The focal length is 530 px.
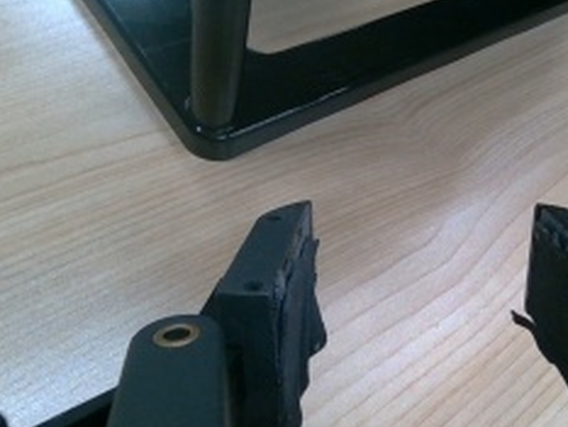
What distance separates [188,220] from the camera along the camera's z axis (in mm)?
188

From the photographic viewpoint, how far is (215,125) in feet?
0.63

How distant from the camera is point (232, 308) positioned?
0.08 metres

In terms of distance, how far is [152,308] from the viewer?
171 millimetres

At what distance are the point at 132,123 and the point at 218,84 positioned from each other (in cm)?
4.5

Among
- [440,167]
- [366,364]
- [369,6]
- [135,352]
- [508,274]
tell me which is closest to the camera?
[135,352]

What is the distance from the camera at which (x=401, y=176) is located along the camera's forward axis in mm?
211

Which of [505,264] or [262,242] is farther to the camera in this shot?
[505,264]

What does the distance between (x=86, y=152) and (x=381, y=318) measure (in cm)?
11.6

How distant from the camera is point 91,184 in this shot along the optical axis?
19.0cm

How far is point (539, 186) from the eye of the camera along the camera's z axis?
0.22m

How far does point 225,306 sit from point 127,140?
5.40 inches

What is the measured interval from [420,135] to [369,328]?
0.09 m

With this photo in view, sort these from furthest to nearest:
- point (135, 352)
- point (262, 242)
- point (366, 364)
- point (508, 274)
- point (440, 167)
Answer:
point (440, 167), point (508, 274), point (366, 364), point (262, 242), point (135, 352)

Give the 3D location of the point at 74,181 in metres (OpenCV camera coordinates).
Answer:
(-0.068, -0.010, 0.189)

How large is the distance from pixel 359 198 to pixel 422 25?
98 mm

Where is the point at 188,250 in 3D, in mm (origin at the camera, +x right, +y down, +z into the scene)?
(-31, 12, 183)

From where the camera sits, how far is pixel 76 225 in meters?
0.18

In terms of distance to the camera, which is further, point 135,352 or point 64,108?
point 64,108

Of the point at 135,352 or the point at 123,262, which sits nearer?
the point at 135,352

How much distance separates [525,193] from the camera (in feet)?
0.71

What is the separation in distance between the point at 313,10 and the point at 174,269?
0.464 ft

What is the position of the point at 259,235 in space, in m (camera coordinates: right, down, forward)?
(-0.004, 0.004, 0.096)
